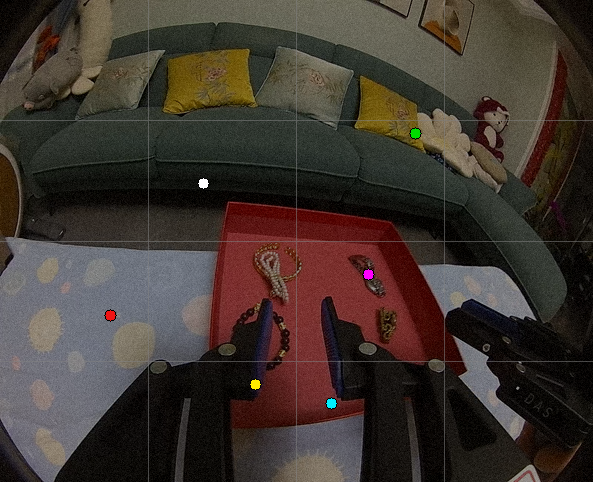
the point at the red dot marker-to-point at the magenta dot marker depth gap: 12.2 centimeters
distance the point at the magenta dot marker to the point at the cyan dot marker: 17.1 centimeters
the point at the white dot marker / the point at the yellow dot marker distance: 75.1 centimeters
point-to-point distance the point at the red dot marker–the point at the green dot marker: 137.8 centimeters
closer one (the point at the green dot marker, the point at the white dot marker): The point at the white dot marker
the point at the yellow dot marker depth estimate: 7.0 centimeters
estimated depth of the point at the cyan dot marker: 17.4 centimeters
